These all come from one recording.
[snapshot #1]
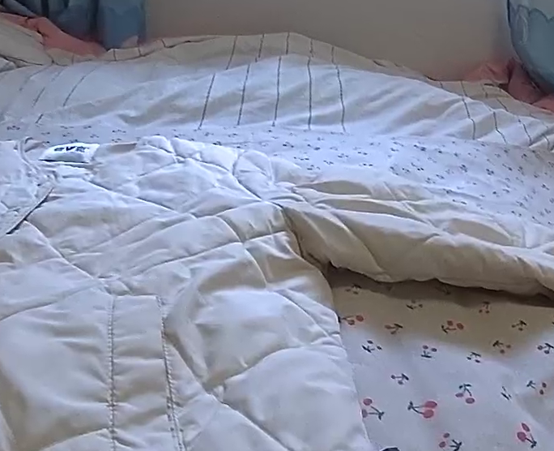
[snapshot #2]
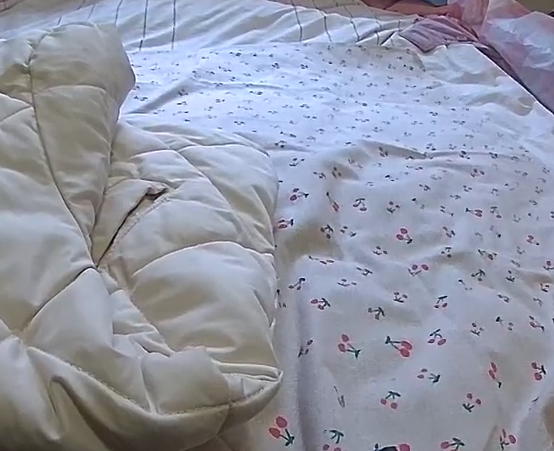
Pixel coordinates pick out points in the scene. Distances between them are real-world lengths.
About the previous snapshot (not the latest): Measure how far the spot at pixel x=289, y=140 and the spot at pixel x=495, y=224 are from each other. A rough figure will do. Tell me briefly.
About 315 mm.
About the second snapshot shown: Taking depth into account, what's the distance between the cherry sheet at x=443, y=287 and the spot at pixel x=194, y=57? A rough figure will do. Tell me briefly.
I'd say 548 mm.
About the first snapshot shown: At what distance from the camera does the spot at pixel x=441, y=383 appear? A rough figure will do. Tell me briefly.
281 mm.
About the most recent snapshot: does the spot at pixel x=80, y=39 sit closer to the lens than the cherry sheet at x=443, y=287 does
yes
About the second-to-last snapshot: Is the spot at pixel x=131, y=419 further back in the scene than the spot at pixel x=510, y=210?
no
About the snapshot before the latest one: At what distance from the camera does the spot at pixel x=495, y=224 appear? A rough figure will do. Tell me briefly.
Roughly 434 mm.
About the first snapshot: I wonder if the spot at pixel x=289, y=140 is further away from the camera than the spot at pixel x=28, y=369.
yes
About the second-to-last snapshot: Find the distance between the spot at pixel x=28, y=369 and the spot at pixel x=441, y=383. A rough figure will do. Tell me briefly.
231 mm or so.
